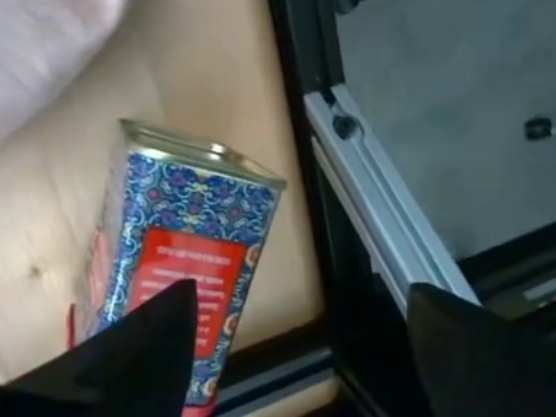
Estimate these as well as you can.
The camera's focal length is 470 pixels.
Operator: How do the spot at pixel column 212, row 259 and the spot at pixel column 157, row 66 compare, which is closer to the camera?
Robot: the spot at pixel column 212, row 259
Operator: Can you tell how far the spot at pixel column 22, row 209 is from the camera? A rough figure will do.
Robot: 0.17 m
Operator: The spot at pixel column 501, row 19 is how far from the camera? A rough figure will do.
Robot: 1.23 m
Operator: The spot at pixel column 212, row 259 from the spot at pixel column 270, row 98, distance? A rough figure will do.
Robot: 0.09 m
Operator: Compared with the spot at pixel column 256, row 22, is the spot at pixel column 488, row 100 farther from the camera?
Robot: yep
